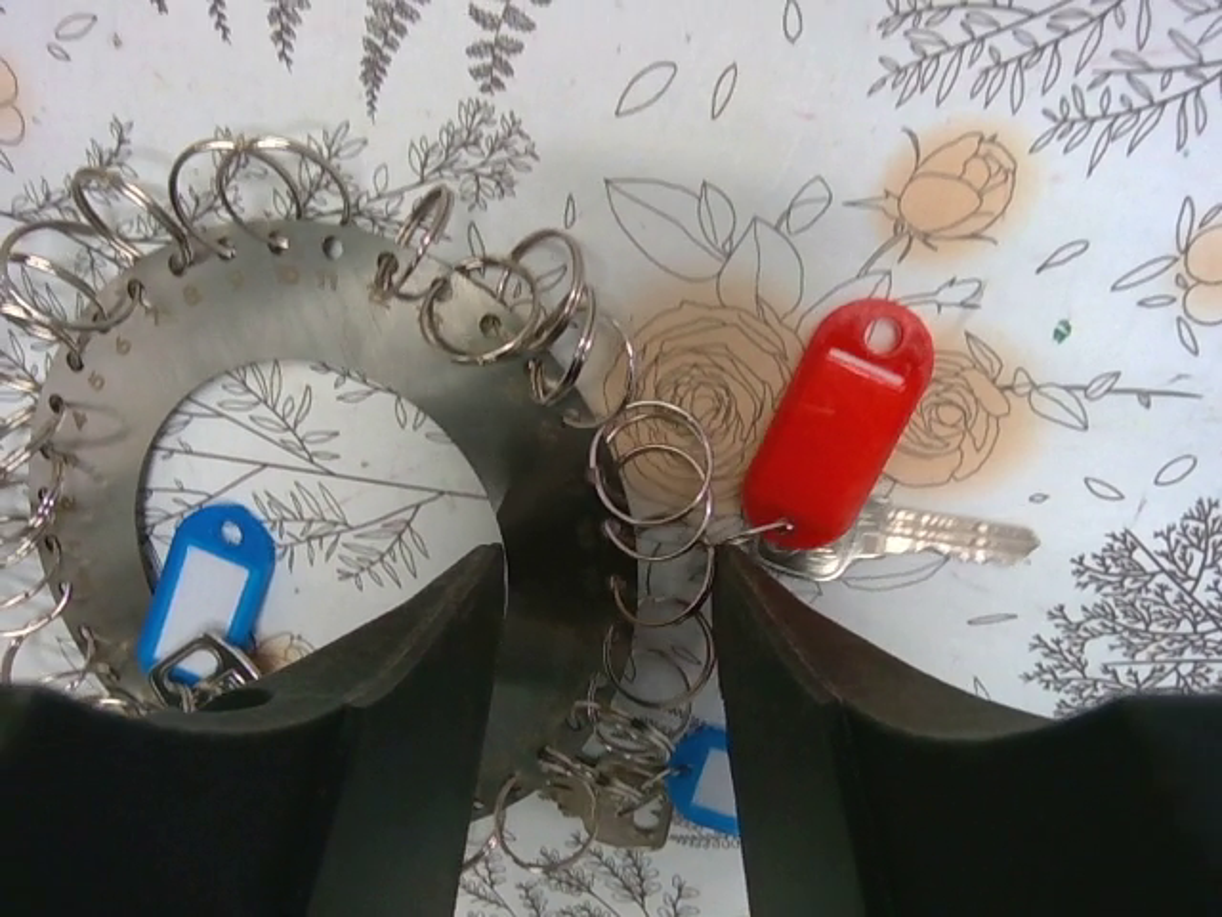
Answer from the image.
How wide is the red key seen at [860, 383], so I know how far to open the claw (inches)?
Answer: 0.9 in.
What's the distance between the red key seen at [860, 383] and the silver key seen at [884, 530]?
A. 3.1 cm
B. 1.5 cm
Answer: A. 3.1 cm
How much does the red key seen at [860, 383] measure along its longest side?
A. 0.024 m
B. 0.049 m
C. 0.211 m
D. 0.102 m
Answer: B. 0.049 m
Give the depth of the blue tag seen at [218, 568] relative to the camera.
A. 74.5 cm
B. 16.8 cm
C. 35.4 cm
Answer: B. 16.8 cm
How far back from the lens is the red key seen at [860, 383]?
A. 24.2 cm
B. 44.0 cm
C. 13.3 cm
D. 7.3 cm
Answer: C. 13.3 cm
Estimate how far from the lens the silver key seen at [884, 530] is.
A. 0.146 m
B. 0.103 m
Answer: A. 0.146 m
